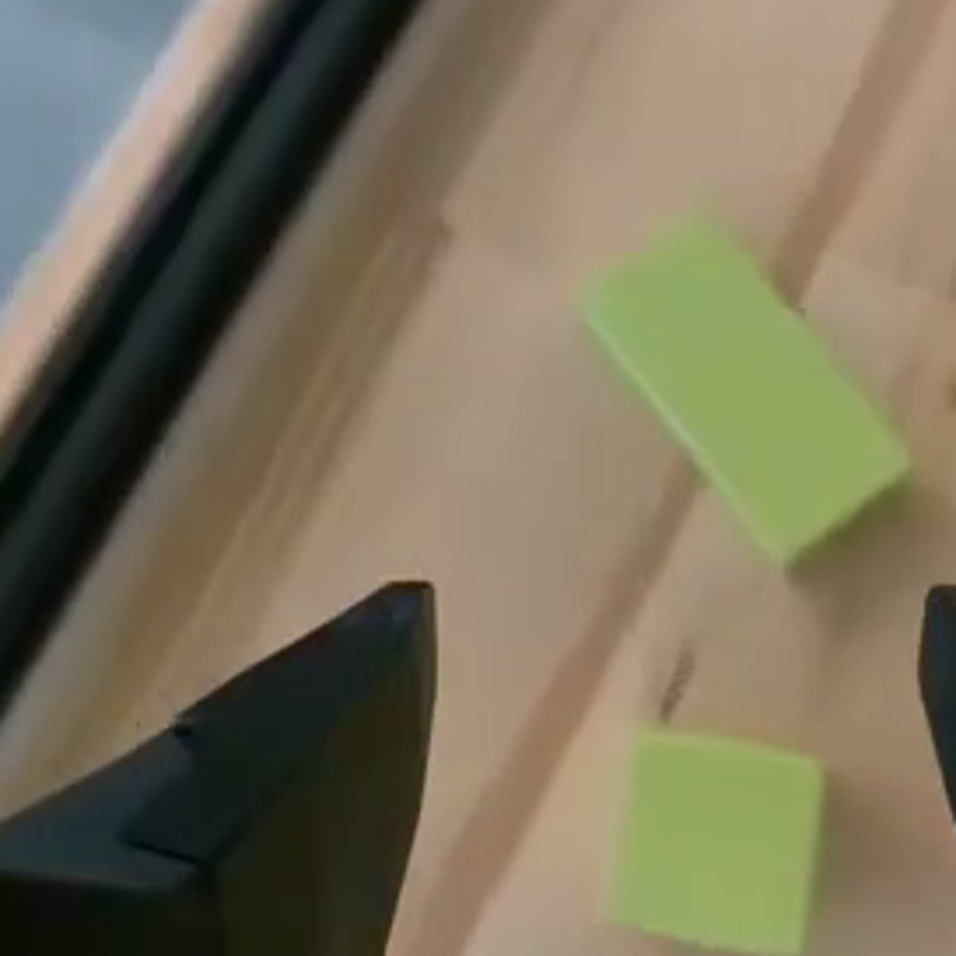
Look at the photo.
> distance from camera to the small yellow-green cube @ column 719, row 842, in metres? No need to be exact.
About 0.17 metres from the camera.
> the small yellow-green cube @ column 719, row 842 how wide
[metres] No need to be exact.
About 0.03 metres across.
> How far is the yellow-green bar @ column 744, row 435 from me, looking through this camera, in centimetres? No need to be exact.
20 centimetres from the camera.
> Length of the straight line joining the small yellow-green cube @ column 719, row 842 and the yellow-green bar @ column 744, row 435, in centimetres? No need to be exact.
Close to 7 centimetres.
